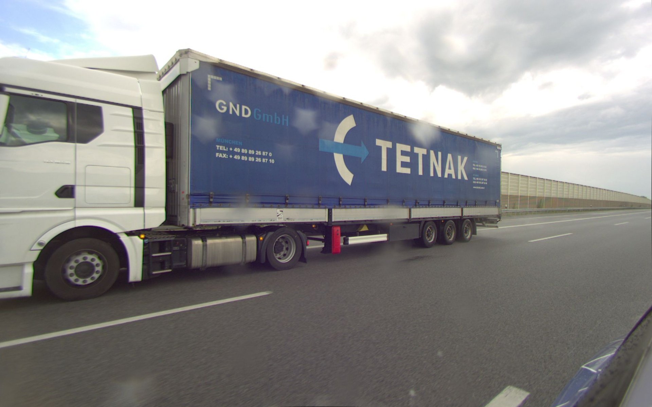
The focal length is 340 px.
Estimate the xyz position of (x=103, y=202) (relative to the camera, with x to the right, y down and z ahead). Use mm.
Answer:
(-3390, 47, 5231)

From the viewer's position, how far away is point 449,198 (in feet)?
38.9

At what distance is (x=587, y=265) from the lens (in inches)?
311

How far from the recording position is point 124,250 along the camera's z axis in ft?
17.8

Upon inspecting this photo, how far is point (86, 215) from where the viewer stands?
5.06m

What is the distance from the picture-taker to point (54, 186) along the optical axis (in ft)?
15.9

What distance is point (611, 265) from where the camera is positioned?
26.3 feet

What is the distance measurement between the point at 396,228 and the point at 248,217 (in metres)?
4.85

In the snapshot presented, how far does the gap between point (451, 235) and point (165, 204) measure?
9.59 m

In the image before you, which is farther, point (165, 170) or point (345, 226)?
point (345, 226)

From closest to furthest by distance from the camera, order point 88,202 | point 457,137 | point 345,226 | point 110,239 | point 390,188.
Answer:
point 88,202 → point 110,239 → point 345,226 → point 390,188 → point 457,137

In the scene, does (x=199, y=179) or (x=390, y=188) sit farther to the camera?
(x=390, y=188)

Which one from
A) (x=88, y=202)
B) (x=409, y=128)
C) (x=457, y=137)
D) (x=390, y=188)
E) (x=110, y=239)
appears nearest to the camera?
(x=88, y=202)

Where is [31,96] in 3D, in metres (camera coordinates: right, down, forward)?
(-4.29, -1.47, 4.98)

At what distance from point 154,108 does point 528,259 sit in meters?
9.15

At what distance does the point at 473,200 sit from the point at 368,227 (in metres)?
5.87

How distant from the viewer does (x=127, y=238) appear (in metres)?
5.41

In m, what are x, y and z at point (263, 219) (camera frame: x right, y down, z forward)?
(-1.20, 0.39, 6.94)

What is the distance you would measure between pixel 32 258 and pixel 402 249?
8.71 meters

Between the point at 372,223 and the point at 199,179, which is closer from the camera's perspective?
the point at 199,179

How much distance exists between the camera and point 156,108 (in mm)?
5754

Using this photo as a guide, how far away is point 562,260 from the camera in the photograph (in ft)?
27.9

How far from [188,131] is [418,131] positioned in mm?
7112
